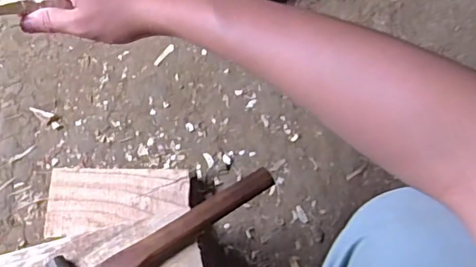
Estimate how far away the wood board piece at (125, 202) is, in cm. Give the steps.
Opposite edges: (46, 202), (189, 202)
Physical size ≈ 20.2 cm
Size in the image = 189 - 46 = 143 px
Focal length ≈ 510 px
Distance = focal length * physical size / size in the image = 510 * 20.2 / 143 = 72.0 cm
